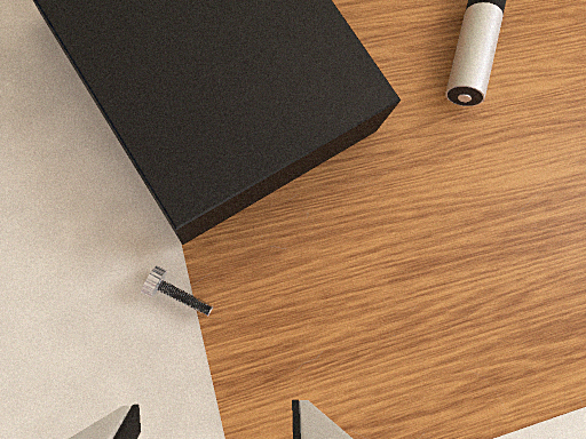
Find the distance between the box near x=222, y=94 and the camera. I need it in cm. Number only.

22.5

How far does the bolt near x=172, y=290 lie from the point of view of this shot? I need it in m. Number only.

0.234

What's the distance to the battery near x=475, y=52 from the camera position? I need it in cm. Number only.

27.3

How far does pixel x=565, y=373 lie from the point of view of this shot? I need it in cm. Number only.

26.3

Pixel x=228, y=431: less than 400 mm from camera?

Yes

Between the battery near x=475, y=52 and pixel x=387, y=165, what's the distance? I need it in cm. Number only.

7.8

